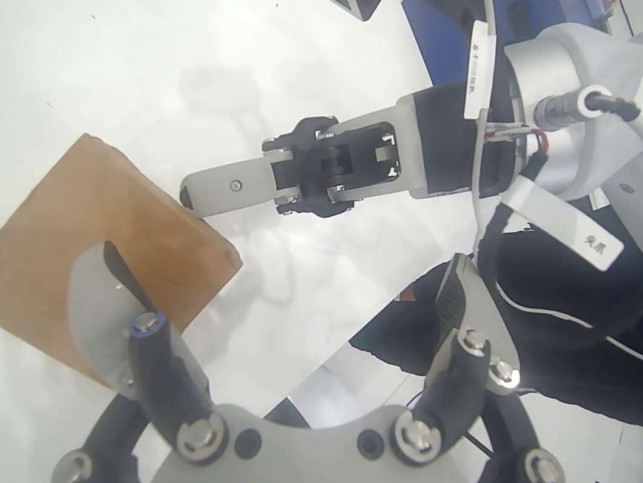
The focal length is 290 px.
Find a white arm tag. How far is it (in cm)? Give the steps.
Pixel: (538, 206)
Endpoints: (552, 236), (573, 207)
Apparent span = √((573 - 552)² + (236 - 207)²) = 36 px
Physical span ≈ 1.1 cm
Distance from the camera = focal length · physical span / apparent span = 290 · 1.1 / 36 = 8.9 cm
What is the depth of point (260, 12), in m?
0.277
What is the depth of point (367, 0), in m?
0.146
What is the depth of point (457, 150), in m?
0.128
